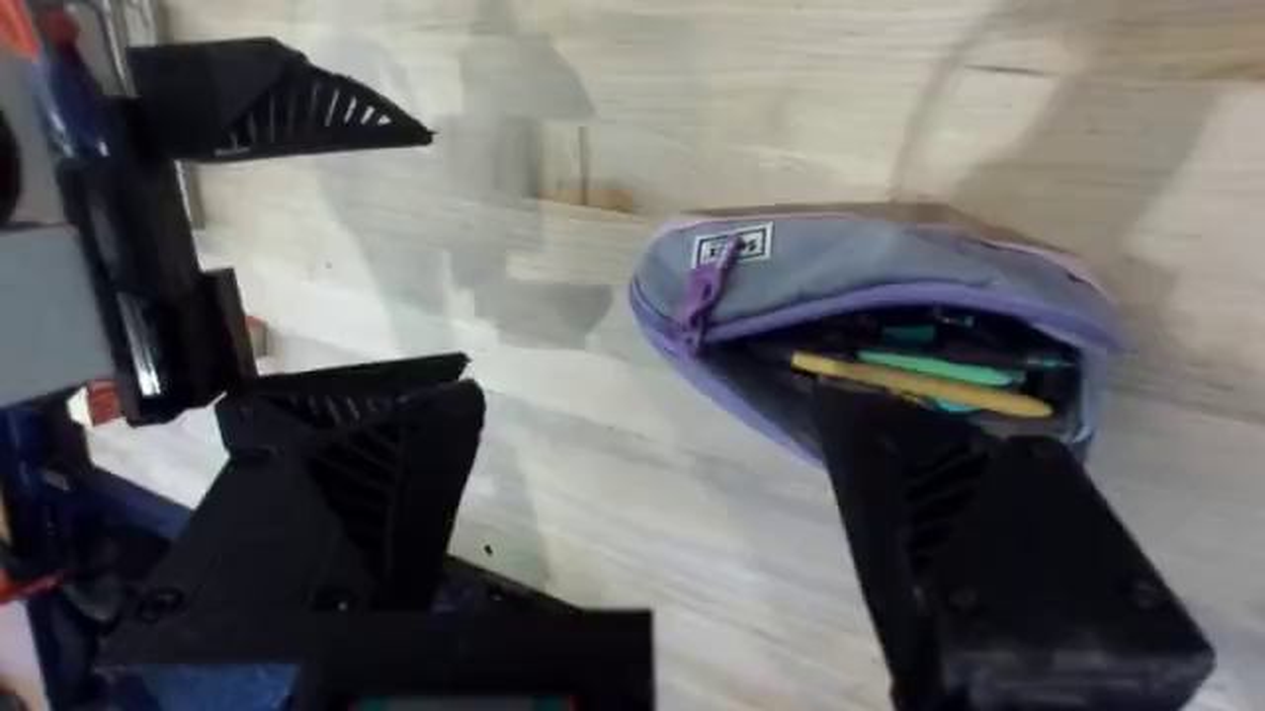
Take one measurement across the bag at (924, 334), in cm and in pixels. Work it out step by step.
Real size ≈ 18.2 cm
Edges: (649, 339), (1118, 332)
Size in pixels = √((1118 − 649)² + (339 − 332)²) = 469 px
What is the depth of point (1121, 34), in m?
0.295
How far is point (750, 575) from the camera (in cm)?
45.1
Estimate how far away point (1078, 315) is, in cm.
24.7
